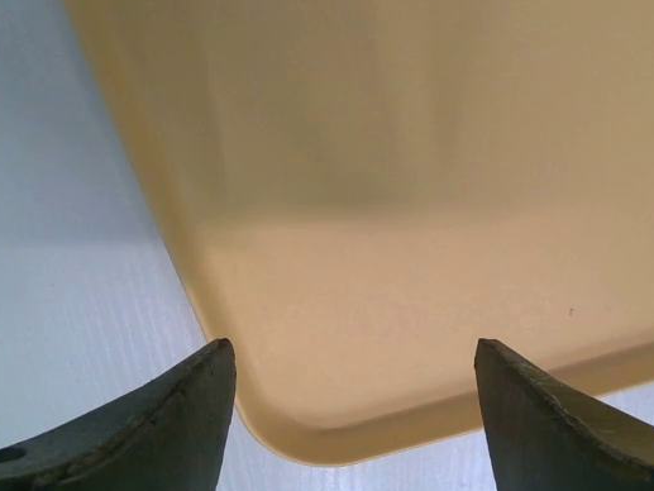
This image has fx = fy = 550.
Sideways move to line up with the tan board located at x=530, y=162, please. Reply in plain English.

The left/right displacement of the tan board relative to the tool tip is 5.7cm to the right.

If the end effector travels 3cm straight along where it's pointed, does it stop short of the tan board? Return a boolean.

True

